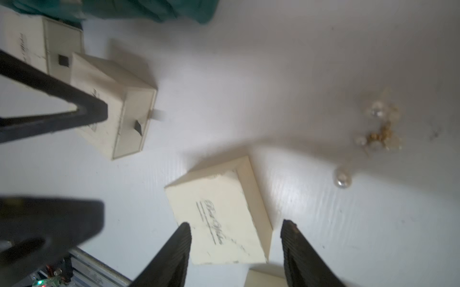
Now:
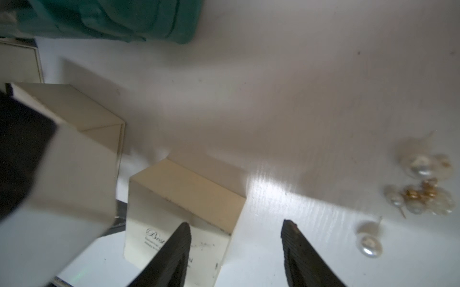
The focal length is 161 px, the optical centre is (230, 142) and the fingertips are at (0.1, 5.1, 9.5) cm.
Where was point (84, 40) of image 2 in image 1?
[126, 20]
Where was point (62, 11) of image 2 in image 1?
out of view
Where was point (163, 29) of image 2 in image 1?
[192, 6]
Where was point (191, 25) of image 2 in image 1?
[210, 8]
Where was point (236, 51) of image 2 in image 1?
[242, 30]
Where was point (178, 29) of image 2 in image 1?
[202, 7]
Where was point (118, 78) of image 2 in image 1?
[150, 53]
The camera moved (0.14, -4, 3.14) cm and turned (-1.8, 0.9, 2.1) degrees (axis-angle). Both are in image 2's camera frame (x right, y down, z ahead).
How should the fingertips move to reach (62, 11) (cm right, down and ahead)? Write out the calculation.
In image 1: out of view, so can't triangulate
Estimated depth ≈ 8.1 cm
Right of the camera ≈ -8.5 cm
Down from the camera ≈ -6.1 cm
From the fingertips = (right, down, depth) − fingertips = (-8.5, -6.1, 8.1) − (0.1, 5.1, 9.5) = (-8.6, -11.2, -1.4) cm
Between the fingers? no
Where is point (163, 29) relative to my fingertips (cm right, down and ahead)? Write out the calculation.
In image 1: (192, 6)
Lens distortion: small, but non-square pixels can throw off triangulation
Estimated depth ≈ 8.8 cm
Right of the camera ≈ -3.7 cm
Down from the camera ≈ -5.7 cm
From the fingertips = (right, down, depth) − fingertips = (-3.7, -5.7, 8.8) − (0.1, 5.1, 9.5) = (-3.8, -10.8, -0.7) cm
Between the fingers? no
